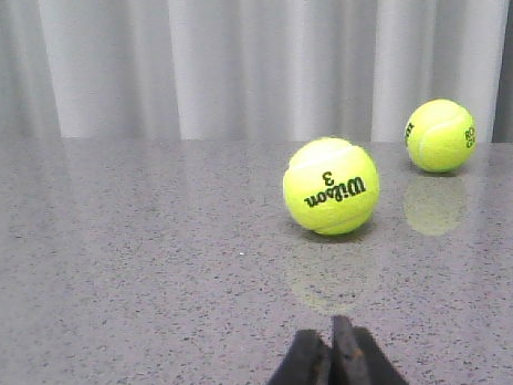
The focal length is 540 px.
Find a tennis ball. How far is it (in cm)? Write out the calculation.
Pixel: (440, 129)
Edge pixels: (440, 100), (440, 172)
Size in the image = 172 − 100 = 72 px
Actual size ≈ 6.3 cm
Depth = focal length × actual size / size in the image = 540 × 6.3 / 72 = 47.2 cm
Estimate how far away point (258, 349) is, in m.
0.257
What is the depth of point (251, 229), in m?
0.390
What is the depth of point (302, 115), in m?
0.598
